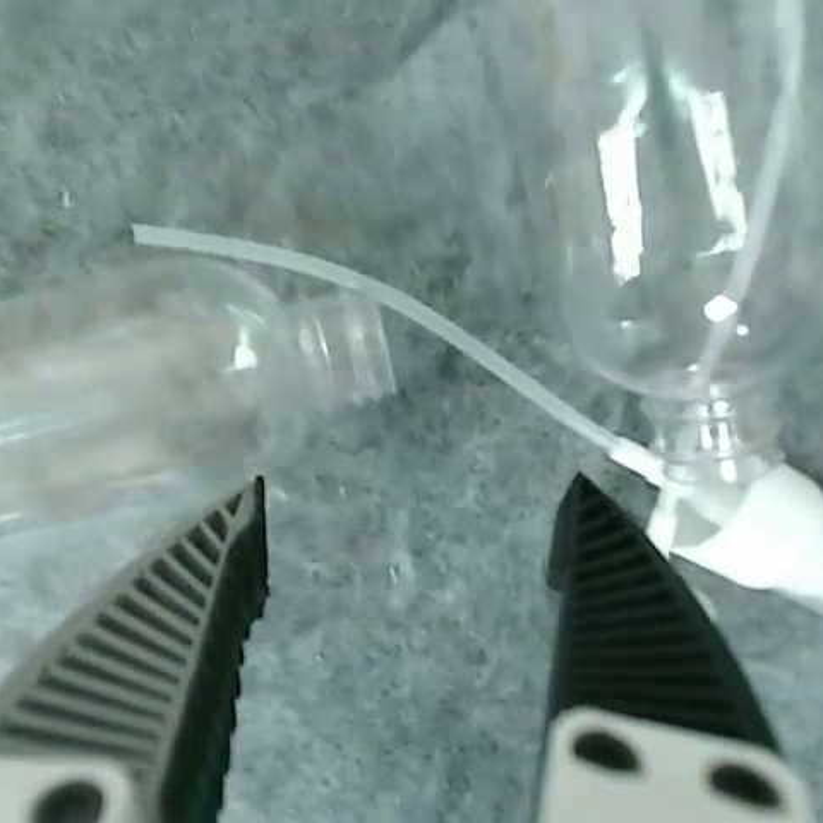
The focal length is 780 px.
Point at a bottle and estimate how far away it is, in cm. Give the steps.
Position in the image: (160, 376)
Edges: (67, 285), (106, 508)
Size in pixels = √((106 − 67)² + (508 − 285)²) = 226 px
True size ≈ 4.0 cm
Depth = focal length × true size ÷ size in pixels = 780 × 4.0 ÷ 226 = 13.8 cm
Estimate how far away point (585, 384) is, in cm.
13.3
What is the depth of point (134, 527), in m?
0.143
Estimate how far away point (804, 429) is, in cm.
13.7
